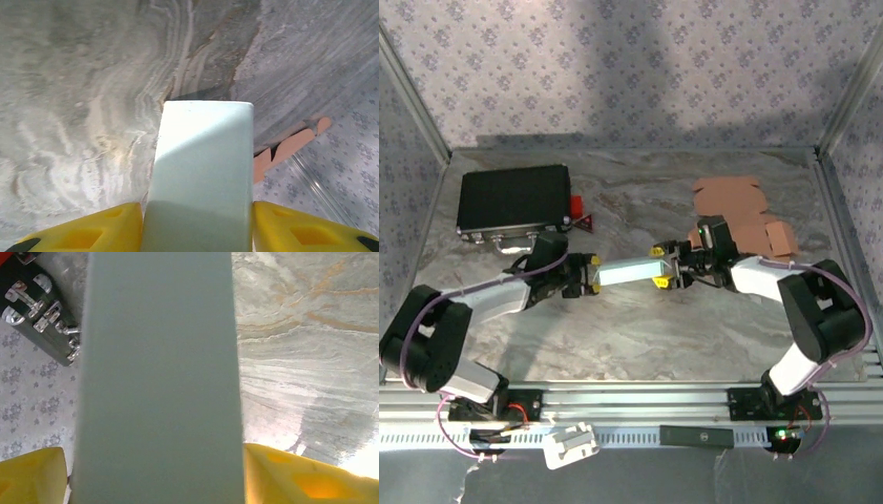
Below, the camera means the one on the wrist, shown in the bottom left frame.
The move that takes the tool tip to the box at (159, 352), in its own frame, is 0.2 cm right, 3.9 cm up and 0.3 cm back.
